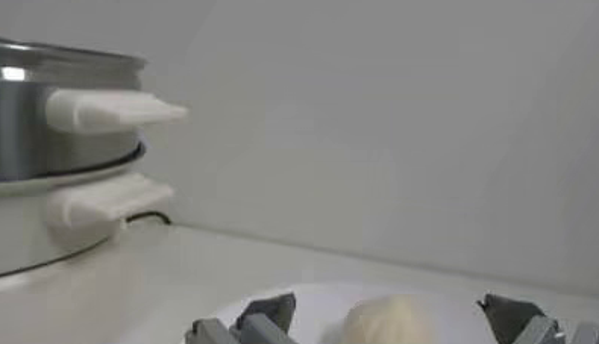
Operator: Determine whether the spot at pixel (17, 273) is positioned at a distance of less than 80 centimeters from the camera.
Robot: Yes
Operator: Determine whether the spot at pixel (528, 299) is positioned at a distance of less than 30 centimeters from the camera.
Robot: No
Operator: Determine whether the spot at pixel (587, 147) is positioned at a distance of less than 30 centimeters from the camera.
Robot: No
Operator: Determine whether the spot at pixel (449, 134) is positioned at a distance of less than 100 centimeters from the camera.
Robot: Yes
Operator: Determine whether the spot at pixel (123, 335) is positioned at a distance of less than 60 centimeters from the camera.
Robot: Yes
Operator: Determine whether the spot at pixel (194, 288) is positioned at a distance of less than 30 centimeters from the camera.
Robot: No
